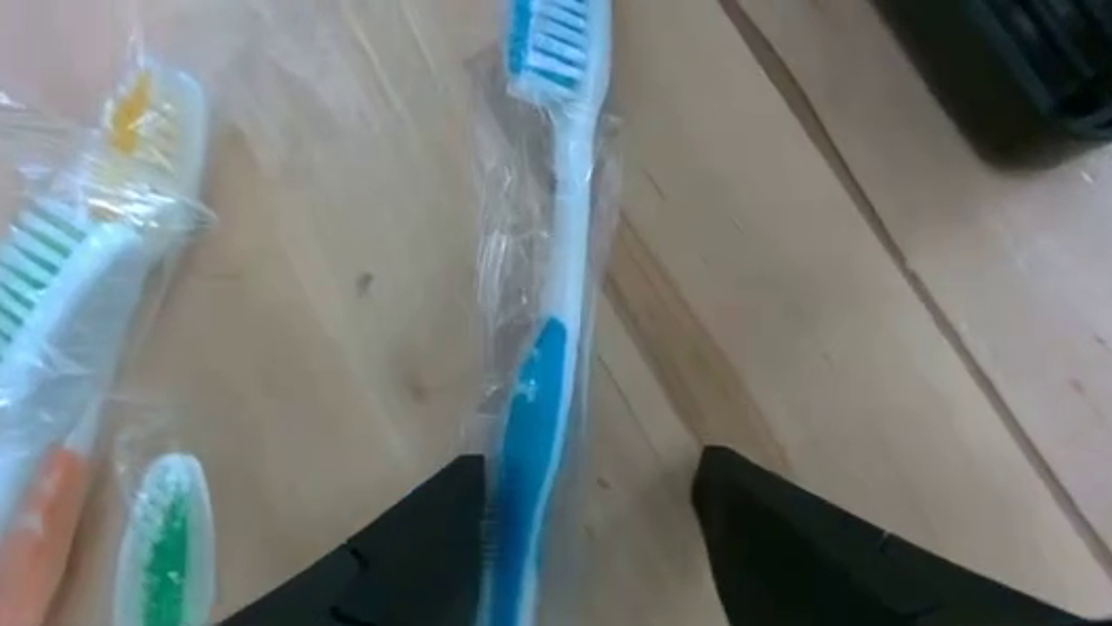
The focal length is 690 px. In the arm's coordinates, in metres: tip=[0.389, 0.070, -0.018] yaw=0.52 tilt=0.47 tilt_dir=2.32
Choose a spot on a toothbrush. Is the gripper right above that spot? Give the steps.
Toothbrush: at (34, 358)
Spot straight below the gripper: (608, 487)
Offset right in the image: about -0.084 m
Offset up in the image: about 0.020 m
Image right, in the arm's axes = (cos(yaw), sin(yaw)) = (cos(0.52), sin(0.52)) = (0.868, 0.497)
Image up, in the arm's axes = (-sin(yaw), cos(yaw)) = (-0.497, 0.868)
Move = offset right * image right + offset up * image up = -0.084 * (0.868, 0.497) + 0.020 * (-0.497, 0.868) = (-0.083, -0.024) m
Target = tip + move = (0.389, 0.070) + (-0.083, -0.024) = (0.306, 0.046) m
Length of the move = sqrt((-0.083)^2 + (-0.024)^2) = 0.086 m
Lined up (within 0.02 m)? 0.086 >= 0.02, so no
